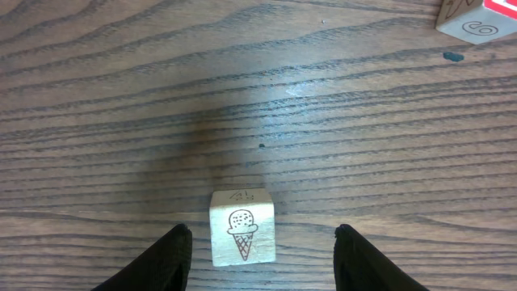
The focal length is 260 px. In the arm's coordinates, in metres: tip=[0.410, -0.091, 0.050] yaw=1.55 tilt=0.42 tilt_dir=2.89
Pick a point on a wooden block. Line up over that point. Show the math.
Wooden block: pixel (241, 207)
Where the gripper would land: (251, 215)
Gap right in the picture ≈ -0.005 m
Gap up in the picture ≈ 0.004 m
Picture right, in the arm's axes = (cos(yaw), sin(yaw)) = (cos(1.55), sin(1.55)) = (0.021, 1.000)
Picture up, in the arm's axes = (-sin(yaw), cos(yaw)) = (-1.000, 0.021)
Move = gap right · picture right + gap up · picture up = -0.005 · (0.021, 1.000) + 0.004 · (-1.000, 0.021) = (-0.004, -0.005) m
Target = tip + move = (0.410, -0.091) + (-0.004, -0.005) = (0.406, -0.096) m
Distance to move = √((-0.004)² + (-0.005)²) = 0.006 m
Already lined up (within 0.02 m)? 0.006 < 0.02, so yes
